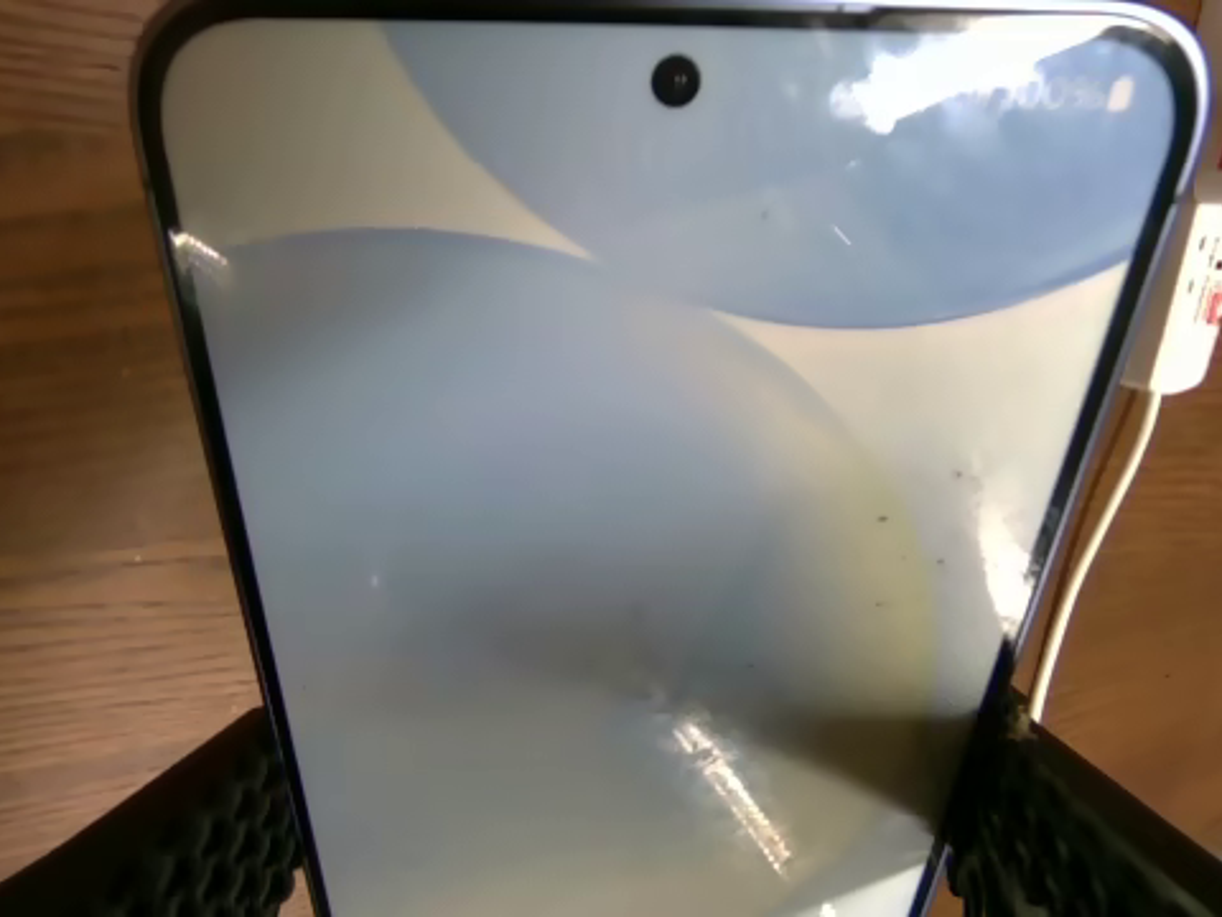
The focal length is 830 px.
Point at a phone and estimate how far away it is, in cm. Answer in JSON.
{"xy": [655, 278], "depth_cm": 6.2}
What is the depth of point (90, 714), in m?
0.263
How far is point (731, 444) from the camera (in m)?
0.068
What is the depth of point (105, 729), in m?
0.267
